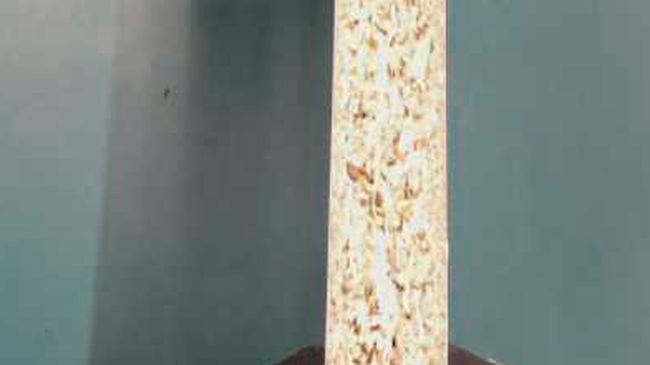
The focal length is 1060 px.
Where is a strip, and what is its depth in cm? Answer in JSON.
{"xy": [385, 362], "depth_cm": 12.9}
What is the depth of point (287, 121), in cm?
19.0
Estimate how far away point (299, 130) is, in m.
0.19
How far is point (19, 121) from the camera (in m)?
0.19
